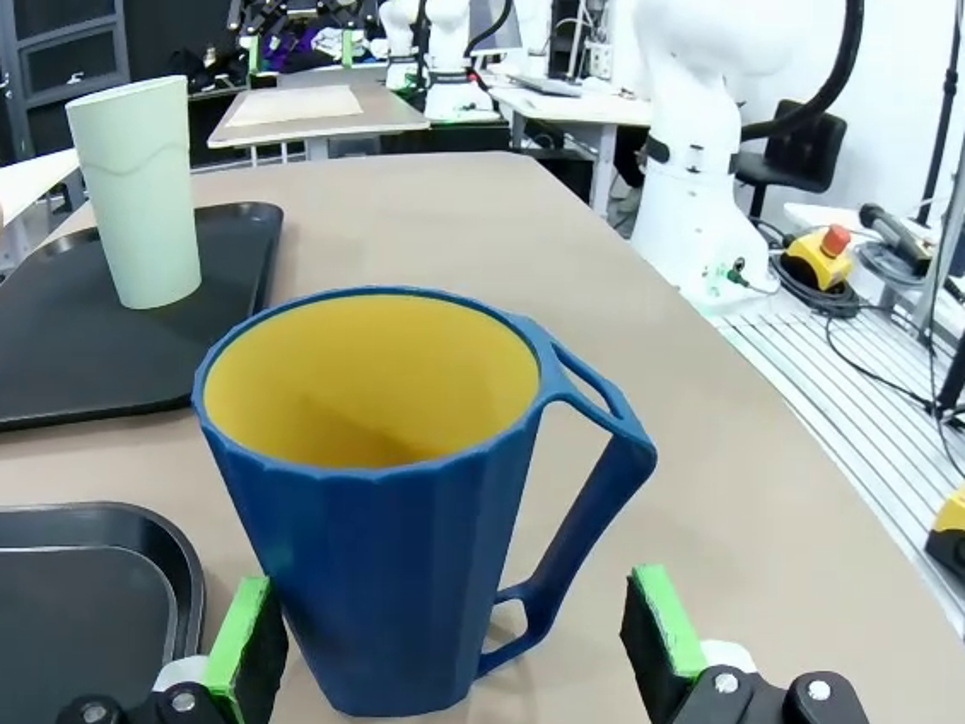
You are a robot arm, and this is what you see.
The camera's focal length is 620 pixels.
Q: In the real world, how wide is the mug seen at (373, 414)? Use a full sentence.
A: The breadth of the mug seen at (373, 414) is about 9.3 centimeters.
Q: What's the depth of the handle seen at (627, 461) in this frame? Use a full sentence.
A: The handle seen at (627, 461) has a depth from the camera of 14.8 centimeters.
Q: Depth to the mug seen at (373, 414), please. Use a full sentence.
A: Seen from the camera, the mug seen at (373, 414) lies at a depth of 18.0 centimeters.
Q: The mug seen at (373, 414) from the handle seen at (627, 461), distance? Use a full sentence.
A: Measured in 3D, the distance from the mug seen at (373, 414) to the handle seen at (627, 461) is 7.5 centimeters.
